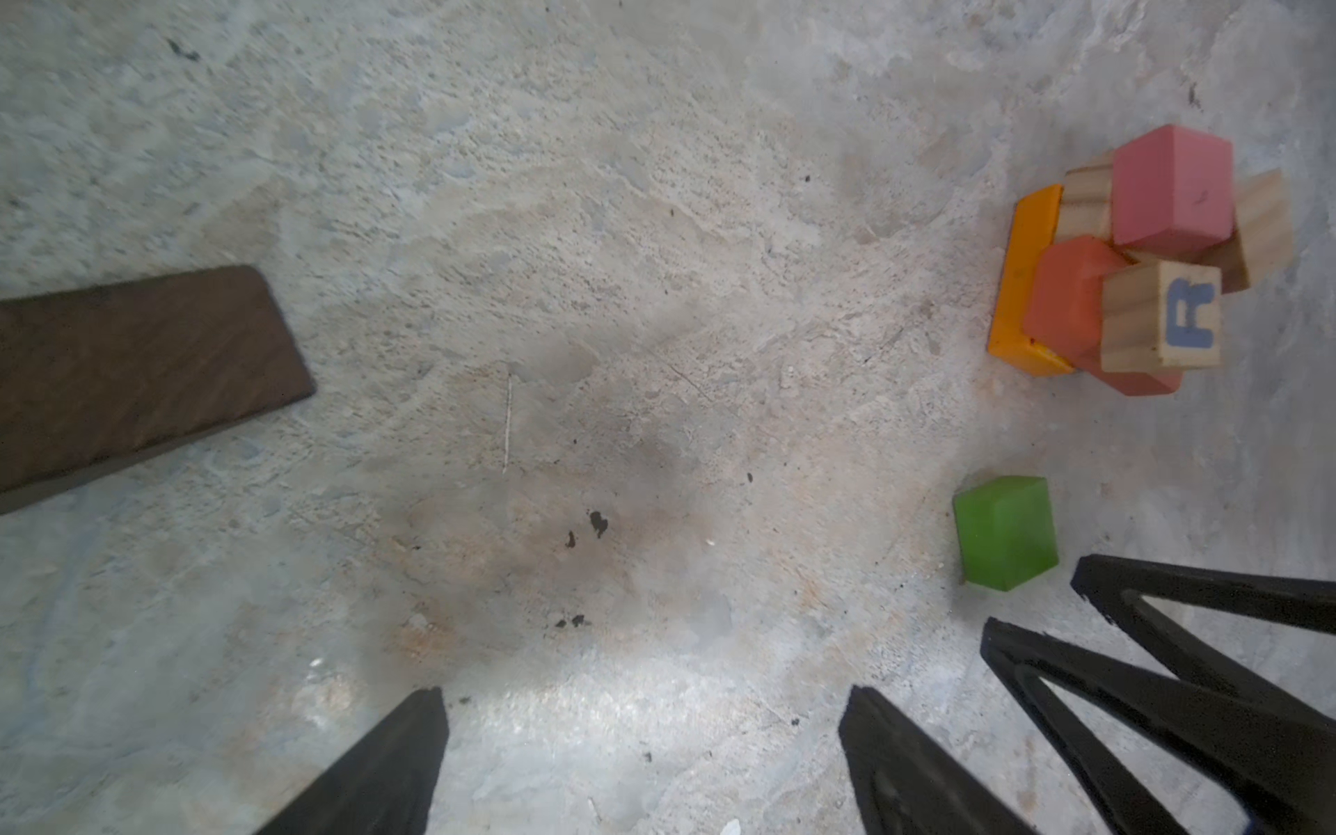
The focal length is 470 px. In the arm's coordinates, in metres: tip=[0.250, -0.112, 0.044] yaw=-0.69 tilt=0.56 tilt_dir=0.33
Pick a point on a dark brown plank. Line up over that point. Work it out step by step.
Dark brown plank: pixel (138, 362)
Where the gripper would land: (596, 638)
Offset right in the image ≈ -0.094 m
Offset up in the image ≈ 0.067 m
Image right, in the arm's axes = (cos(yaw), sin(yaw)) = (cos(-0.69), sin(-0.69)) = (0.771, -0.637)
Image up, in the arm's axes = (-sin(yaw), cos(yaw)) = (0.637, 0.771)
Move = offset right × image right + offset up × image up = -0.094 × (0.771, -0.637) + 0.067 × (0.637, 0.771) = (-0.030, 0.112) m
Target = tip + move = (0.250, -0.112) + (-0.030, 0.112) = (0.220, 0.000) m
Length of the move = √((-0.030)² + 0.112²) = 0.116 m
Already lined up (within 0.02 m)? 0.116 ≥ 0.02, so no
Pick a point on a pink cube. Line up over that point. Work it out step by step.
Pink cube: pixel (1171, 188)
Where the gripper would land: (596, 638)
Offset right in the image ≈ 0.164 m
Offset up in the image ≈ 0.122 m
Image right, in the arm's axes = (cos(yaw), sin(yaw)) = (cos(-0.69), sin(-0.69)) = (0.771, -0.637)
Image up, in the arm's axes = (-sin(yaw), cos(yaw)) = (0.637, 0.771)
Move = offset right × image right + offset up × image up = 0.164 × (0.771, -0.637) + 0.122 × (0.637, 0.771) = (0.204, -0.010) m
Target = tip + move = (0.250, -0.112) + (0.204, -0.010) = (0.454, -0.122) m
Length of the move = √(0.204² + (-0.010)²) = 0.204 m
Already lined up (within 0.02 m)? 0.204 ≥ 0.02, so no
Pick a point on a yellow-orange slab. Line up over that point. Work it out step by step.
Yellow-orange slab: pixel (1023, 282)
Where the gripper would land: (596, 638)
Offset right in the image ≈ 0.154 m
Offset up in the image ≈ 0.105 m
Image right, in the arm's axes = (cos(yaw), sin(yaw)) = (cos(-0.69), sin(-0.69)) = (0.771, -0.637)
Image up, in the arm's axes = (-sin(yaw), cos(yaw)) = (0.637, 0.771)
Move = offset right × image right + offset up × image up = 0.154 × (0.771, -0.637) + 0.105 × (0.637, 0.771) = (0.186, -0.017) m
Target = tip + move = (0.250, -0.112) + (0.186, -0.017) = (0.436, -0.129) m
Length of the move = √(0.186² + (-0.017)²) = 0.187 m
Already lined up (within 0.02 m)? 0.187 ≥ 0.02, so no
